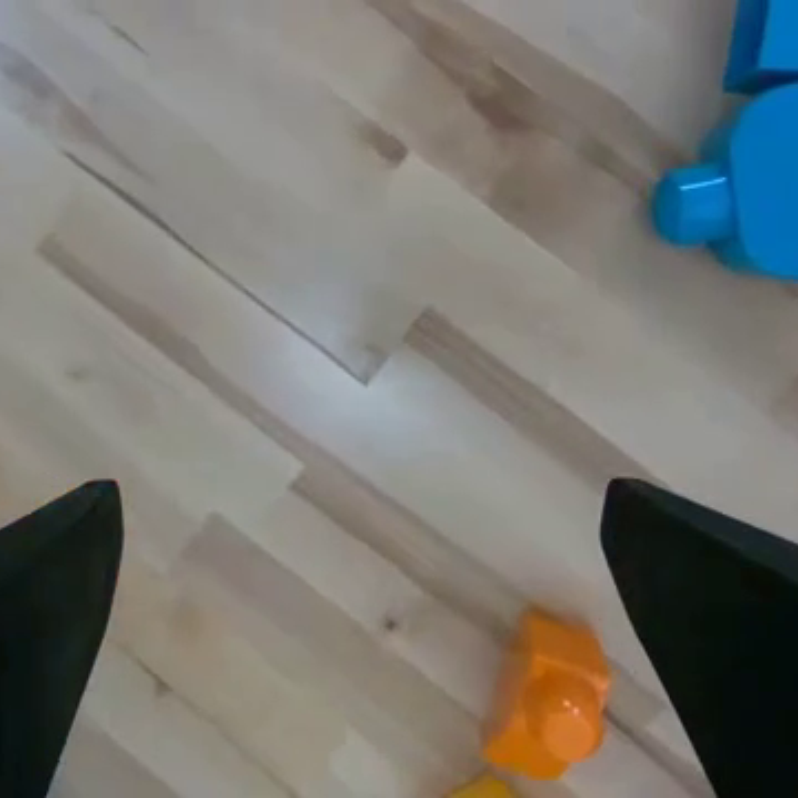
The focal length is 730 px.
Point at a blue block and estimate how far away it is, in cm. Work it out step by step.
Location: (765, 202)
Edges: (747, 104), (766, 274)
Size in pixels = √((766 - 747)² + (274 - 104)²) = 171 px
Real size ≈ 5.6 cm
Depth = focal length · real size / size in pixels = 730 · 5.6 / 171 = 23.9 cm
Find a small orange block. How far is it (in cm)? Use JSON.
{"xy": [544, 730], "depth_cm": 25.9}
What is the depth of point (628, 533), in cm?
10.1
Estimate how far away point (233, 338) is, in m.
0.313
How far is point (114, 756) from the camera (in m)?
0.362
